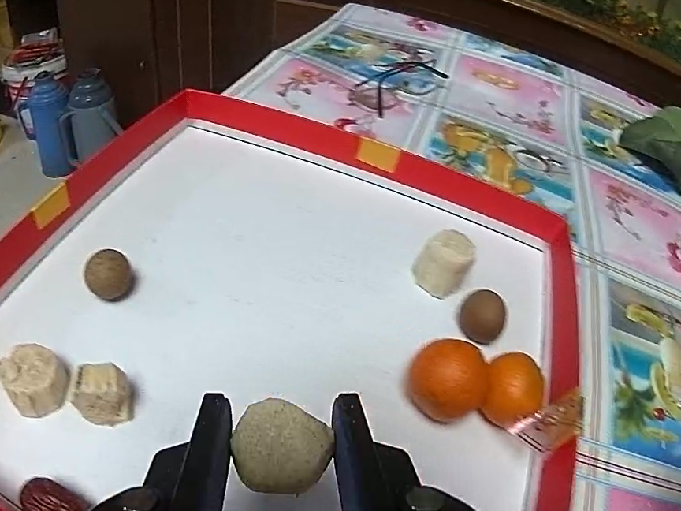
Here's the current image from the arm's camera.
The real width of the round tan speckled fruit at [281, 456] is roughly 26 mm.
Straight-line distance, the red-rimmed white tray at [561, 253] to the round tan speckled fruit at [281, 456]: 214 mm.
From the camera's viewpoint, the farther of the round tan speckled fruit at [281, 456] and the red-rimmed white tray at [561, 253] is the red-rimmed white tray.
